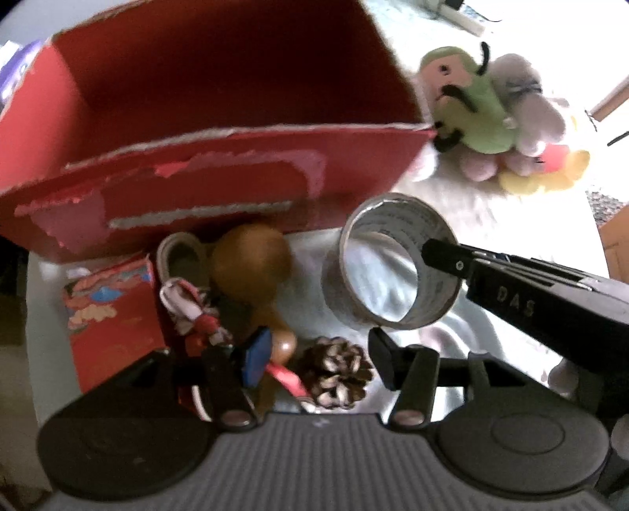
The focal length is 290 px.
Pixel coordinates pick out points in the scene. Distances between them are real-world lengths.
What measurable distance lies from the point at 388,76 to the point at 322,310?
6.88 inches

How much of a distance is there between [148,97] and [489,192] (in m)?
0.410

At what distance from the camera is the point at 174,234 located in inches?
6.98

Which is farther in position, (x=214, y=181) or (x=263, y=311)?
(x=263, y=311)

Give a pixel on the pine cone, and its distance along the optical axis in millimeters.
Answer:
(338,375), 180 millimeters

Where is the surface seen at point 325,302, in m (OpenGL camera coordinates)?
(0.001, -0.032, -0.222)

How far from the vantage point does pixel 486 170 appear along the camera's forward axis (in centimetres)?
25.8

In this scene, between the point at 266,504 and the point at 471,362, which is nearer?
the point at 266,504

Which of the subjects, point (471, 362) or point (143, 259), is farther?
point (143, 259)

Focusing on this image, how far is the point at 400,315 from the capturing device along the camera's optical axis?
23.6 centimetres

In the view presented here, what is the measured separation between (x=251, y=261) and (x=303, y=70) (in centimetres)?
23.5

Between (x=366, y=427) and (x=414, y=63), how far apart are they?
0.443 m

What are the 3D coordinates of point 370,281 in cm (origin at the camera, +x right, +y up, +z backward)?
(3.9, -1.7, -24.0)

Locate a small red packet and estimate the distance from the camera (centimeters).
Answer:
[114, 314], 15.6 centimeters

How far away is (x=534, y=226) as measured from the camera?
0.965ft

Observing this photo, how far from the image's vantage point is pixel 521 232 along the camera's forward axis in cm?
28.7

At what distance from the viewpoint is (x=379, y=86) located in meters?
0.166

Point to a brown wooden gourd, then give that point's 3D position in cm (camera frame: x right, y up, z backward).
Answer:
[251,259], at (-4.5, 0.1, -17.7)

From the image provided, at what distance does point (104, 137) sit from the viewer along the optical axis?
0.235 meters

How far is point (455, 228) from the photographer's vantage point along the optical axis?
270mm
